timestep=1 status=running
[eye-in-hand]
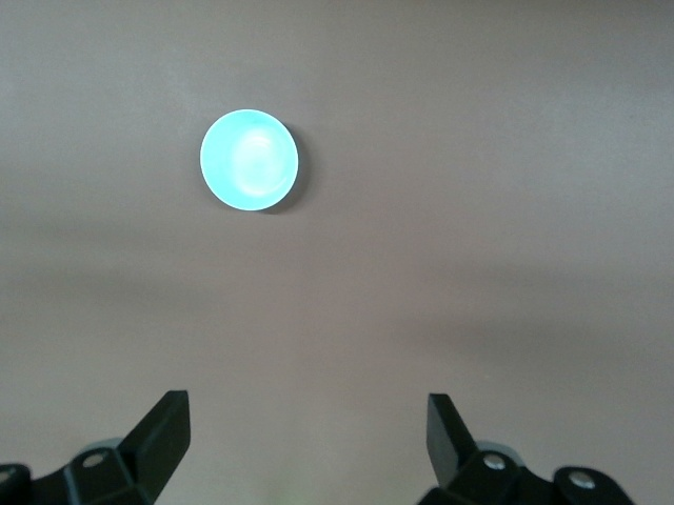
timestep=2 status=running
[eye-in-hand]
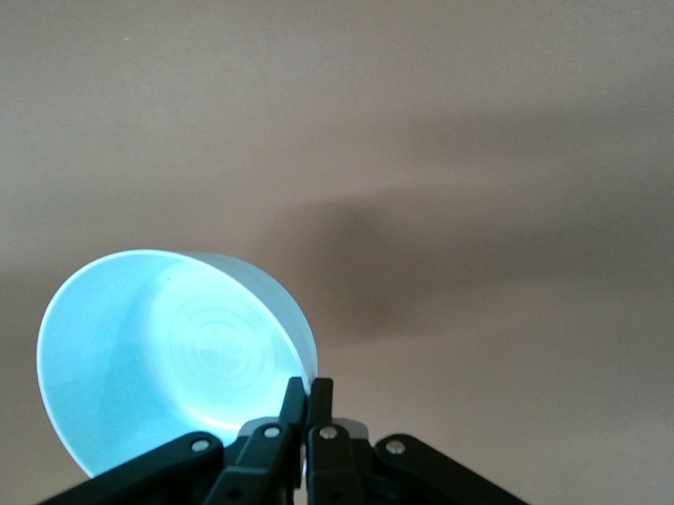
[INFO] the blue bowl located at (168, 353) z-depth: 18.7 cm.
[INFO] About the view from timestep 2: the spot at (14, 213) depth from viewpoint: 32.8 cm.
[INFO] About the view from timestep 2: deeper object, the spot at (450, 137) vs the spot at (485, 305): The spot at (485, 305).
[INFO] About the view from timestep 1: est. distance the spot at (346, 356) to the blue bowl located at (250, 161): 30.1 cm.
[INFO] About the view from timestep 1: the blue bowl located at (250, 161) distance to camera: 53.0 cm.
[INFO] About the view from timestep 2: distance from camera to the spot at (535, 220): 29.8 cm.
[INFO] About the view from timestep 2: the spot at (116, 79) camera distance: 28.5 cm.
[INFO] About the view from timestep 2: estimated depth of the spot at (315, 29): 26.4 cm.
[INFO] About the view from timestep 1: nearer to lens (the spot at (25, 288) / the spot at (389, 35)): The spot at (389, 35).
